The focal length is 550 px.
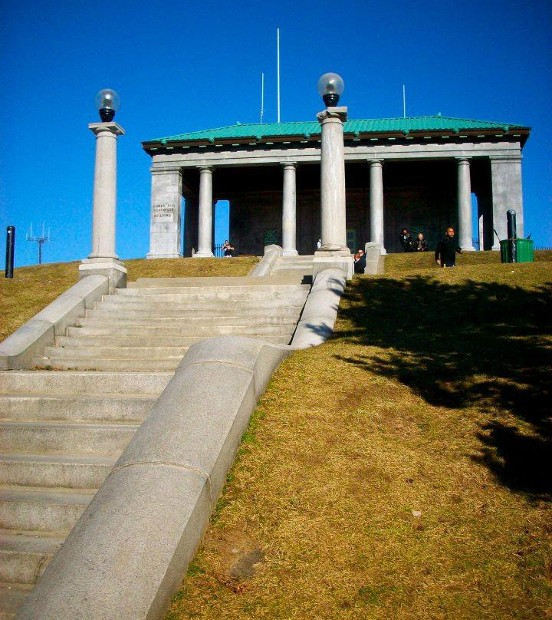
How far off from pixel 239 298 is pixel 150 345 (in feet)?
8.79

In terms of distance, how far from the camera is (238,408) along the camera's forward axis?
4574mm

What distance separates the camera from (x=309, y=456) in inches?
181

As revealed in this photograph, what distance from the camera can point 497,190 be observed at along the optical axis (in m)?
30.4

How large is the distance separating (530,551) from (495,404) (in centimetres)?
209

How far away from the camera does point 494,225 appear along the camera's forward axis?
30234mm

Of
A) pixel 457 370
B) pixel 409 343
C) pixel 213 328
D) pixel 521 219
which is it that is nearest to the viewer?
pixel 457 370

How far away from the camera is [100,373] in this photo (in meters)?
6.49

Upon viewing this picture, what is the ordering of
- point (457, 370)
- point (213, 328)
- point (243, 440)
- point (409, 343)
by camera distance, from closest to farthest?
1. point (243, 440)
2. point (457, 370)
3. point (409, 343)
4. point (213, 328)

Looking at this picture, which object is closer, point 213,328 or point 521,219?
point 213,328

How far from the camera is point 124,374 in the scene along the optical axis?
632cm

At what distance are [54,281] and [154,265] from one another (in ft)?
17.1

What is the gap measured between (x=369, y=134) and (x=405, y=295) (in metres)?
22.3

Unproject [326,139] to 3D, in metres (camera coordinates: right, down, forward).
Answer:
(1.13, -3.78, 12.27)

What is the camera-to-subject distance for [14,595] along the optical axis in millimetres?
3674

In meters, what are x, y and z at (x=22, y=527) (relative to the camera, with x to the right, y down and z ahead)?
(-1.98, 1.70, 4.33)

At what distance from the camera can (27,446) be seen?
529cm

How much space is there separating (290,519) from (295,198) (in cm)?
3146

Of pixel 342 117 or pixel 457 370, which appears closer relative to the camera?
pixel 457 370

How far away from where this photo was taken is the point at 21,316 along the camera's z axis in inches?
435

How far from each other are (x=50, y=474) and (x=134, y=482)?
4.93ft

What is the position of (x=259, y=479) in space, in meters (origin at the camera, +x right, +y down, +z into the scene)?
(-0.13, 1.31, 4.30)
